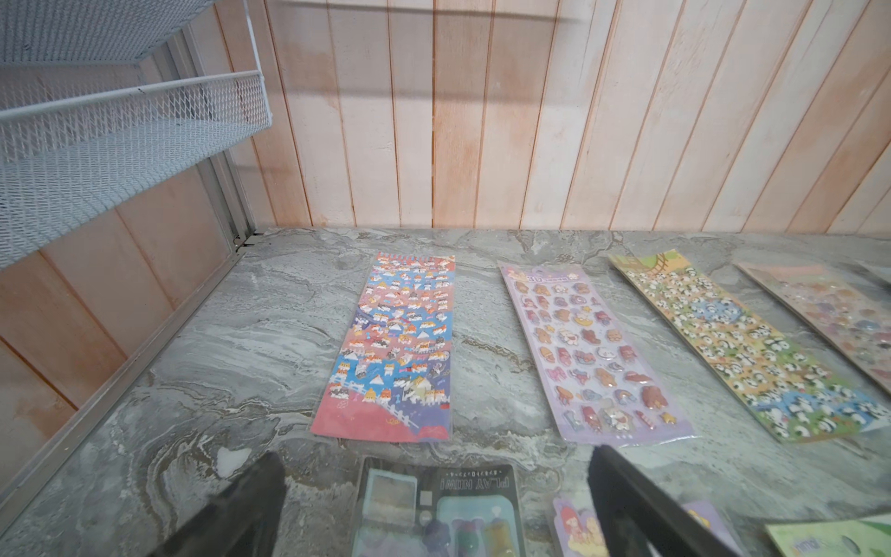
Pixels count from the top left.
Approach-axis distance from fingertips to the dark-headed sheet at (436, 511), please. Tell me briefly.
Approximately 0.042 meters.
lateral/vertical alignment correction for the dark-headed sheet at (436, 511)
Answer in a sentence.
The move is 0.001 meters left and 0.100 meters down.
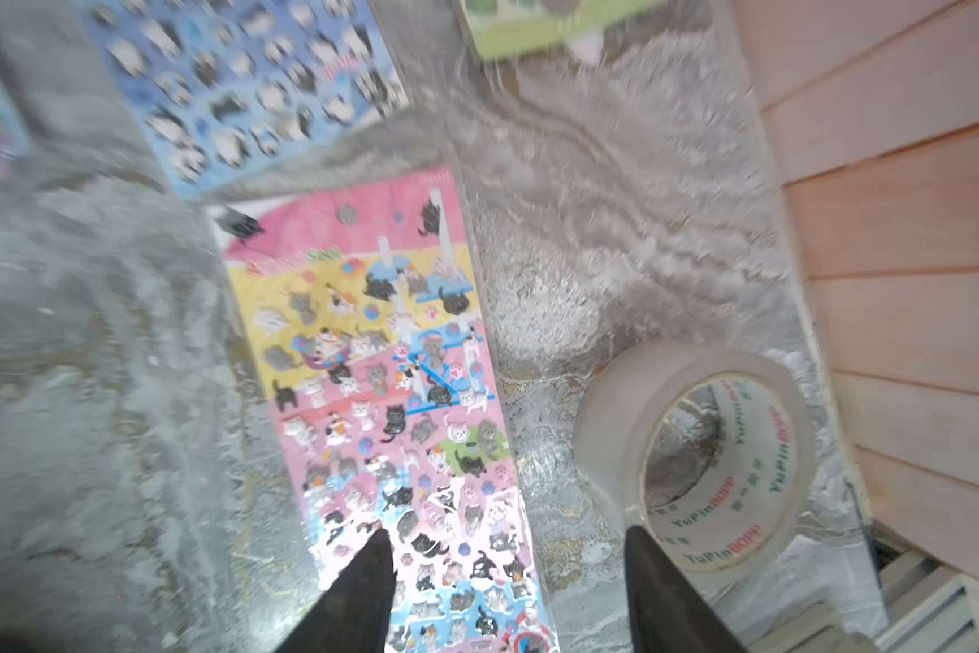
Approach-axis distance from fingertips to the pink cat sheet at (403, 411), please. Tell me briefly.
Approximately 0.078 meters.
